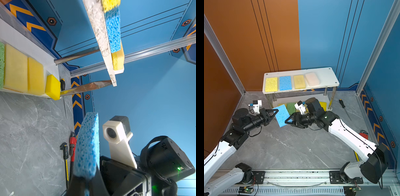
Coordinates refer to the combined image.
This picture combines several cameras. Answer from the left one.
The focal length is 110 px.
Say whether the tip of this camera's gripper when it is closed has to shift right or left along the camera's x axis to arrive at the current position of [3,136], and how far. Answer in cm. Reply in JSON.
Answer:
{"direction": "left", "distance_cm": 27.2}

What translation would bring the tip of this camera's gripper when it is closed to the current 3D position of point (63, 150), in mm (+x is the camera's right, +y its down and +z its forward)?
(-187, 223, 505)

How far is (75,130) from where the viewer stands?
0.839 metres

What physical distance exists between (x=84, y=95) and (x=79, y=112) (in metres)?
0.134

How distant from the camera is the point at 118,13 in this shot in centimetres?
11.9

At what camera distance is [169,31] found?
2.354 ft

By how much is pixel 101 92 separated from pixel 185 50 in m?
0.619

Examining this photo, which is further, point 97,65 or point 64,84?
point 97,65

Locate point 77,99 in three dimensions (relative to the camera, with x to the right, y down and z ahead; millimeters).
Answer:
(-181, 10, 906)

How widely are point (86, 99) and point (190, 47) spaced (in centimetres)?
79.1

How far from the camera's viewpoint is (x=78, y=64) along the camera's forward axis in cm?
86.6

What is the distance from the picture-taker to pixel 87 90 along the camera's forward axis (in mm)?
507

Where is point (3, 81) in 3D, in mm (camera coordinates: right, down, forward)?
(-237, -39, 249)

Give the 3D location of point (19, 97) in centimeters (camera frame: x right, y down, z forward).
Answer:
(-29.1, -0.1, 37.7)

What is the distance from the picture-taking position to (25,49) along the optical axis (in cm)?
35.9

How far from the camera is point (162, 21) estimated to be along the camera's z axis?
63.3 centimetres

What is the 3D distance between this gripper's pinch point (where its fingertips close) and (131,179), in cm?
11.1

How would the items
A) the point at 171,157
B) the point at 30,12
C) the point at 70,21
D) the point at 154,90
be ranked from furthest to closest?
the point at 154,90 > the point at 70,21 > the point at 30,12 > the point at 171,157

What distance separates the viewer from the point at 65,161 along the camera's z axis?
599 mm

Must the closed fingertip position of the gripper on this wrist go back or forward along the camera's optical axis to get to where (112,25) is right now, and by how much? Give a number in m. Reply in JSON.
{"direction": "forward", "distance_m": 0.036}

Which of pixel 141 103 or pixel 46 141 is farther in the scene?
pixel 141 103

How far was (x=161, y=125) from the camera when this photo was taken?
29.46 inches

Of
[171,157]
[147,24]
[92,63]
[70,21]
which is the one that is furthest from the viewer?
[92,63]

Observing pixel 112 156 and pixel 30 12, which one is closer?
pixel 112 156

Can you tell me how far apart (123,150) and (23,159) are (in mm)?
353

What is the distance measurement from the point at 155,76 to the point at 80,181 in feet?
2.850

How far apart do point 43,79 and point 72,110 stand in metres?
0.443
